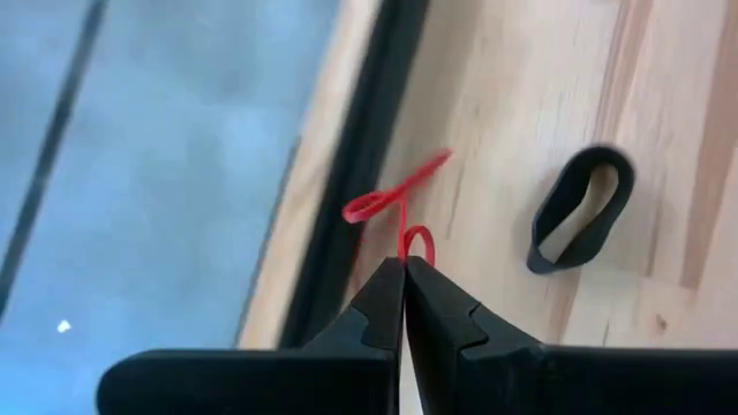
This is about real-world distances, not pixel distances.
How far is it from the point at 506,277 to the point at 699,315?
7.3cm

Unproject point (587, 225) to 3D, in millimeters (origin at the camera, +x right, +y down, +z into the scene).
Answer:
(86, 6, 148)

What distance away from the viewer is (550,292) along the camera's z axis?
0.154m

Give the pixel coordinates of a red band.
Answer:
(398, 191)

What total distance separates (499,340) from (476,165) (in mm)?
114

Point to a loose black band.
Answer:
[582,208]

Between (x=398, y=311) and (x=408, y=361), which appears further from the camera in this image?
(x=408, y=361)

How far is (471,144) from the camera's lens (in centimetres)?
16.5

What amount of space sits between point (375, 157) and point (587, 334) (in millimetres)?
115

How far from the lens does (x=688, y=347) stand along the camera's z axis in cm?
14.3

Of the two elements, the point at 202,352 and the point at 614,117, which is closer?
the point at 202,352

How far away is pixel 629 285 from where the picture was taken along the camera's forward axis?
0.149 m

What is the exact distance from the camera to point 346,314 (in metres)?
0.070

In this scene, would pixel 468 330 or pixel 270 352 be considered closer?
pixel 270 352

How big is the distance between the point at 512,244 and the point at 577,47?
90 millimetres

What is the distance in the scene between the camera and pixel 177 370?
35 millimetres

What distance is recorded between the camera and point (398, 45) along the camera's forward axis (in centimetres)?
16.6

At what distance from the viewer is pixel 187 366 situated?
3.5cm

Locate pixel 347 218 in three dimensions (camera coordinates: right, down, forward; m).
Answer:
(-0.010, 0.003, 0.160)
